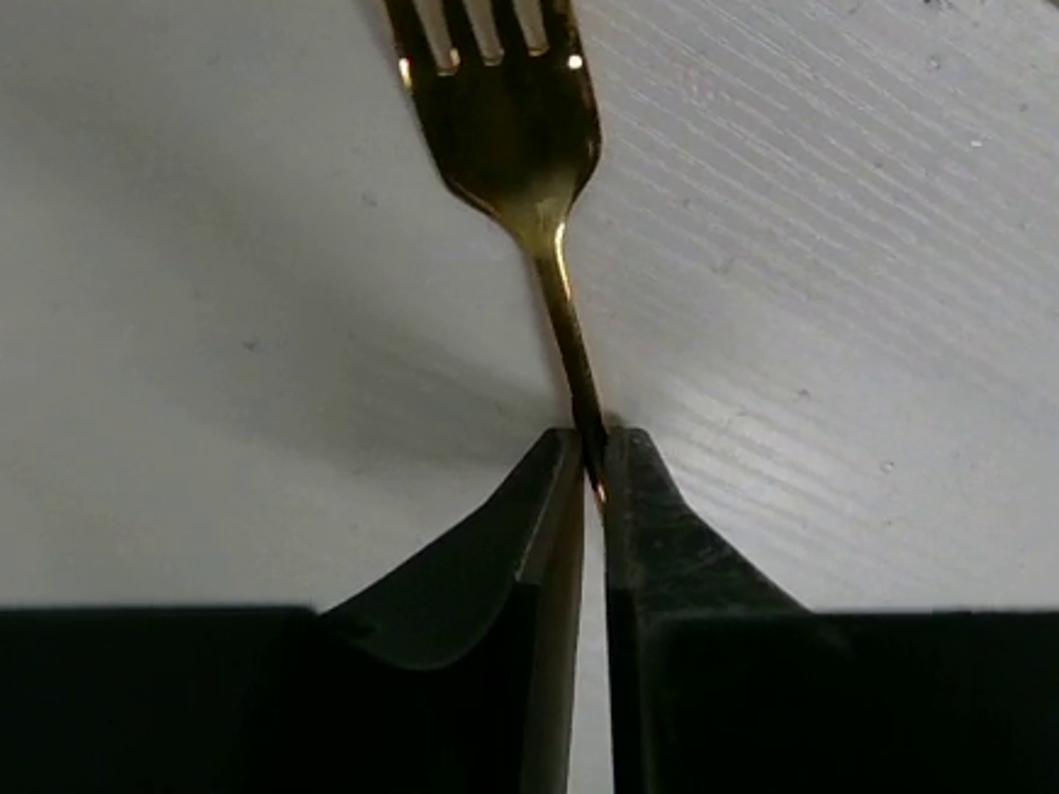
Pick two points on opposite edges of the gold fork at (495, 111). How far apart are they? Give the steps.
True size: about 2.3 cm
Endpoints: (425, 132), (591, 83)
Apparent size = sqrt((591 - 425)^2 + (132 - 83)^2) = 173 px
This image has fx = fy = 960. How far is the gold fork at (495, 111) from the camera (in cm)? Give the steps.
Depth = focal length * true size / apparent size = 960 * 2.3 / 173 = 12.8 cm
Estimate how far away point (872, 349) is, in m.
0.150
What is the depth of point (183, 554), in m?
0.153
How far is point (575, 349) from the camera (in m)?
0.145
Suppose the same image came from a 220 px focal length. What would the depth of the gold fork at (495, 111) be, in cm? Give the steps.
Depth = focal length * true size / apparent size = 220 * 2.3 / 173 = 2.9 cm
